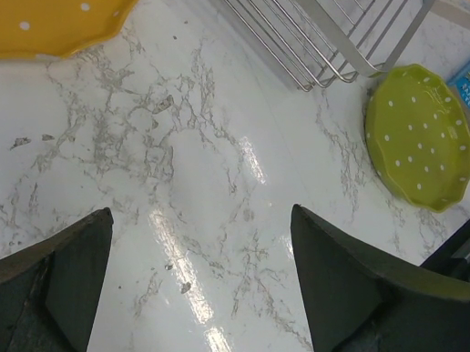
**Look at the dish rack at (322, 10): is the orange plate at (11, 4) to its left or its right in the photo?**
left

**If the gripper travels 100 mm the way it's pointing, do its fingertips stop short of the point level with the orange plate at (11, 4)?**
yep

